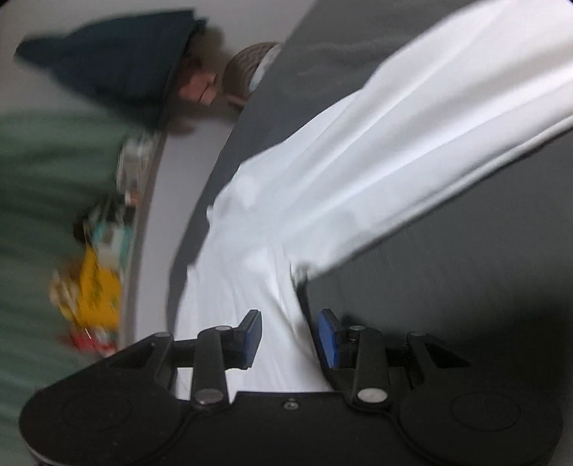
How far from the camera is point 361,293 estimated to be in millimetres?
171

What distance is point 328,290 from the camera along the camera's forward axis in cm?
19.7

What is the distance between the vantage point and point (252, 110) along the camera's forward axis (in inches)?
16.49

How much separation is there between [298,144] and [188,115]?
4.869 feet

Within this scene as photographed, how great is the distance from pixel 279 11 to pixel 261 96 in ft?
4.127

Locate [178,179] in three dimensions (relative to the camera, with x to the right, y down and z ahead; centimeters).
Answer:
(-48.1, -24.2, 116.2)

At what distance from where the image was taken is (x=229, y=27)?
1.202 m

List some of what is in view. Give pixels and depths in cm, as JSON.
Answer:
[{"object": "woven basket", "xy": [249, 70], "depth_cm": 138.7}, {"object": "dark blue cloth", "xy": [118, 66], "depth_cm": 89.2}]

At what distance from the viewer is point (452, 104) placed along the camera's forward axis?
0.123 m

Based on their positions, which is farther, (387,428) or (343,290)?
(343,290)

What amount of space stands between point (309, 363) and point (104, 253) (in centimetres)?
119.1

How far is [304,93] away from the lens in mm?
282

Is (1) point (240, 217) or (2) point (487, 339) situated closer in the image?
(2) point (487, 339)

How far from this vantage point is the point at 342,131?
0.655 ft

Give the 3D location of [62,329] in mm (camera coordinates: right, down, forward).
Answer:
(-1160, 471, 1020)

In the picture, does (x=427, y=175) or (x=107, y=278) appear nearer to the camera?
(x=427, y=175)

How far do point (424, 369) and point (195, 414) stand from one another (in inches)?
2.44

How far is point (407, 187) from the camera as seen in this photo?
0.150 m
